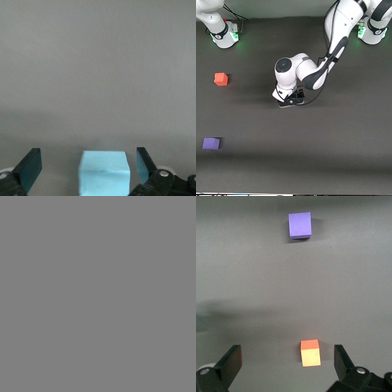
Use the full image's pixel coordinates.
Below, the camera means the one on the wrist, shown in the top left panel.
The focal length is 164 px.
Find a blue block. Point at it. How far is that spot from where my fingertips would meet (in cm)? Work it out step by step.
Where the fingertips would meet: at (89, 158), depth ≈ 16.4 cm
Blue block: at (103, 173), depth ≈ 18.3 cm
Forward = object depth - fingertip depth = 18.3 - 16.4 = 1.9 cm
Right of the fingertips ≈ 1.5 cm
Down from the fingertips ≈ 2.4 cm
Total distance = √(forward² + right² + down²) = √(1.9² + 1.5² + 2.4²) = 3.4 cm
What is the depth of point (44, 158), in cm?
23.6
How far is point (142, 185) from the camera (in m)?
0.088
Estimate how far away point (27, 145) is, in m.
0.236
